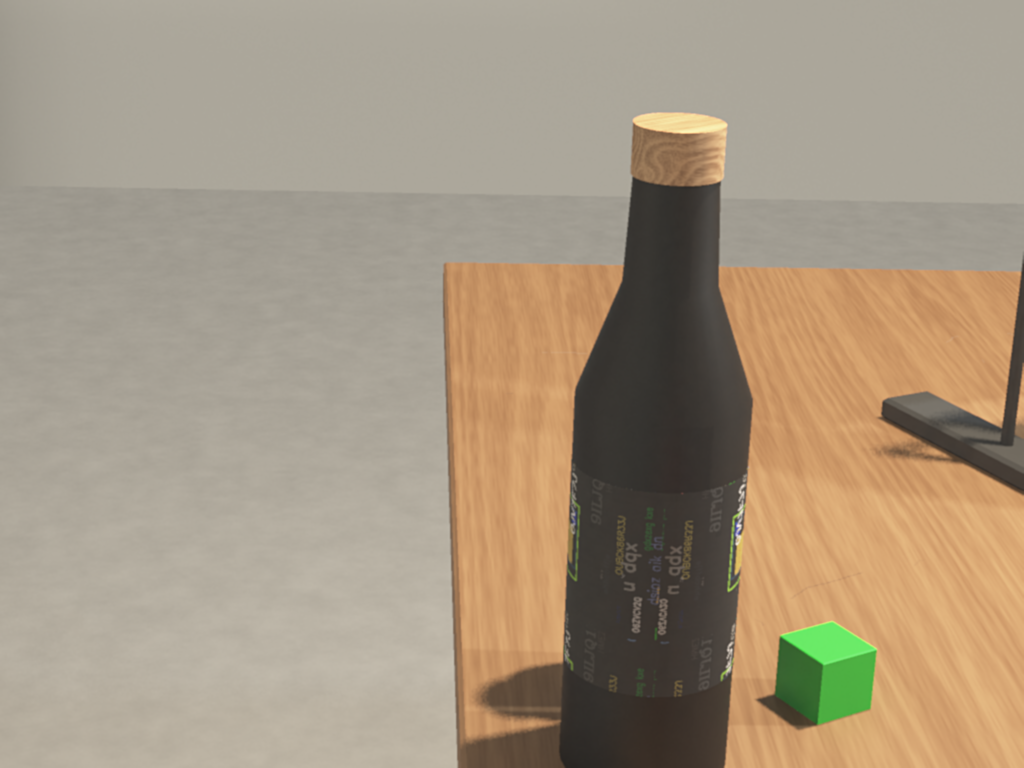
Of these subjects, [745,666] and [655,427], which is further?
[745,666]

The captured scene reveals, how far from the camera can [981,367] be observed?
111.3cm

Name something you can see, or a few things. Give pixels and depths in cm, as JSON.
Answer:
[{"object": "bottle", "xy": [658, 479], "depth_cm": 63.0}]

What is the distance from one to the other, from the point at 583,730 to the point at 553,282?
0.602 metres

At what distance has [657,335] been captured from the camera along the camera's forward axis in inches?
24.56

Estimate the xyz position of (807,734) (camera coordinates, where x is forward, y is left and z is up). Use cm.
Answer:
(71.5, -10.9, -12.9)

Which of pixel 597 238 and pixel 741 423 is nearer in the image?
pixel 741 423

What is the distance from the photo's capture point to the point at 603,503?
641 millimetres

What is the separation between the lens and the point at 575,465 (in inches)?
25.66

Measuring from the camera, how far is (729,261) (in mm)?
4618

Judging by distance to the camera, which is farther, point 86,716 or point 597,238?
point 597,238

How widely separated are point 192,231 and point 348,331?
2.810 feet

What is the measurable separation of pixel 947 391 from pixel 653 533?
48.0 cm

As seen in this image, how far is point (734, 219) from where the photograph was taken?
4985 mm

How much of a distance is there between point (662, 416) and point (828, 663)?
0.480 ft

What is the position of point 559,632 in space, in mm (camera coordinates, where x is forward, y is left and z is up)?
(786, -19, -101)

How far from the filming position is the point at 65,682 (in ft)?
8.552

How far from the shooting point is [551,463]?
0.957m
